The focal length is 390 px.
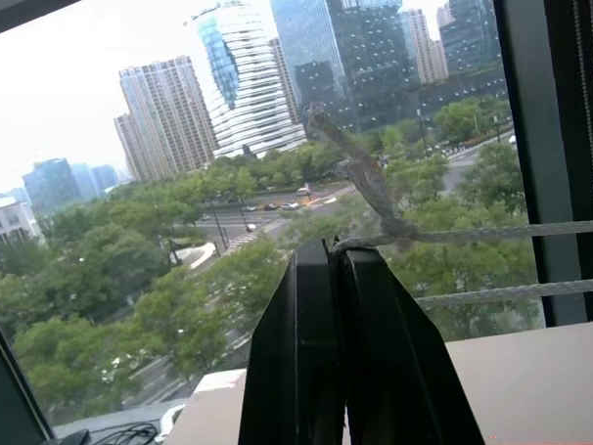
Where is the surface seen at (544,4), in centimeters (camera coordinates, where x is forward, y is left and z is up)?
(69.9, -45.4, 40.1)

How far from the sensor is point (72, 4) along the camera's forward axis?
90.9 centimetres

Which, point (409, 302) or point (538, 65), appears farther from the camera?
point (538, 65)

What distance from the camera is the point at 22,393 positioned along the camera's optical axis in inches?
42.93

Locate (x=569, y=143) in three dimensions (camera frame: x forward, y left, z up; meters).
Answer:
(0.768, -0.546, 0.159)

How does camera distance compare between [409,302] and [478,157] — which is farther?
[478,157]

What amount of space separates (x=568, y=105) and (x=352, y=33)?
1.526 ft

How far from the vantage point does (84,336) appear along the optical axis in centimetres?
106.8

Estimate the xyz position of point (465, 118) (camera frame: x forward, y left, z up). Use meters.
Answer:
(0.868, -0.381, 0.235)

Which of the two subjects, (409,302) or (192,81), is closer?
(409,302)

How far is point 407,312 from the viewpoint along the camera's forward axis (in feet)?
0.231

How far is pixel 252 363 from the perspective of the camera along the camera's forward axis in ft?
0.214

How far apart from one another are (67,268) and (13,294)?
19.4cm

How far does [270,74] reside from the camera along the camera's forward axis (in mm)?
905

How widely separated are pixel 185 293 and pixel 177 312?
57mm

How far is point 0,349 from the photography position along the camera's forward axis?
3.511 ft

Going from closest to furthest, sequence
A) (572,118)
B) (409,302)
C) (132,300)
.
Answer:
(409,302)
(572,118)
(132,300)

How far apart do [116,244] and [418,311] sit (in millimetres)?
1067

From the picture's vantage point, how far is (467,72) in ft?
2.778

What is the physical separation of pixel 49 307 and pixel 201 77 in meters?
0.764

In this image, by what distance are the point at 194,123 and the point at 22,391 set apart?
92.1 centimetres

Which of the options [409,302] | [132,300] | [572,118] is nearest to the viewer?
[409,302]

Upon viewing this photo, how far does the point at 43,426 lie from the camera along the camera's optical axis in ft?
3.635
